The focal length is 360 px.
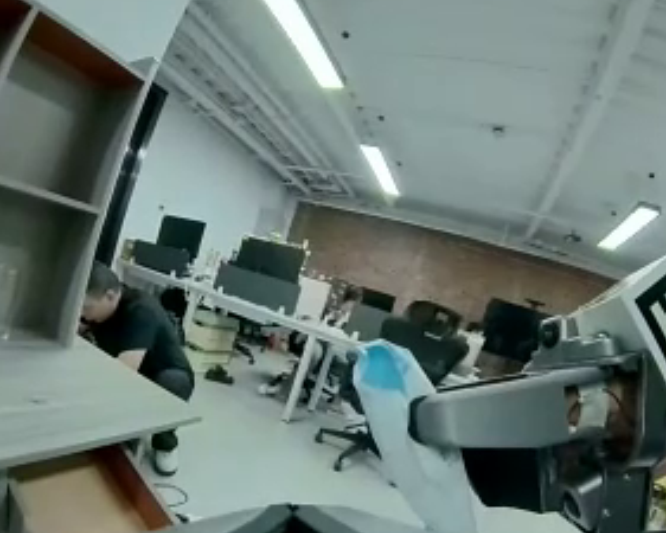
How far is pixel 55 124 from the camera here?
589 mm

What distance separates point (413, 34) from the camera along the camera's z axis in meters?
2.41

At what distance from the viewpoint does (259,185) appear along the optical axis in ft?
17.51

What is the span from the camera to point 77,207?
568 mm

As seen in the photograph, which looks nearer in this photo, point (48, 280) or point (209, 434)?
point (48, 280)

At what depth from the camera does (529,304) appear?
4513 millimetres

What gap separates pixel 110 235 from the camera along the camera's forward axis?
343.6 cm

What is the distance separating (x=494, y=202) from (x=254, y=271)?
3355 mm

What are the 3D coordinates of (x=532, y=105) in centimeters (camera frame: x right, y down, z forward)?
(157.2, -130.9, 265.6)

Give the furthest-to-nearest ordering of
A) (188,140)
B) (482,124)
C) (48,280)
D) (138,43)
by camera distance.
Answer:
(188,140)
(482,124)
(138,43)
(48,280)

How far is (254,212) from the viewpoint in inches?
210.94

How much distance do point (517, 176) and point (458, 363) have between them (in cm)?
267.4

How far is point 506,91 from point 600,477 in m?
3.13

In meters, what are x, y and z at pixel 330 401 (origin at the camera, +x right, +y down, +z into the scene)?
(-0.007, 1.313, 3.315)

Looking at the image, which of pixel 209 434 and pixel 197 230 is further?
pixel 197 230

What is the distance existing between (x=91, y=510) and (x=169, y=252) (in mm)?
3191

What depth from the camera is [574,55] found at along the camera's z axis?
6.580 ft

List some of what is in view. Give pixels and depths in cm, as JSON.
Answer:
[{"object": "packet", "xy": [404, 425], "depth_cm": 16.3}]
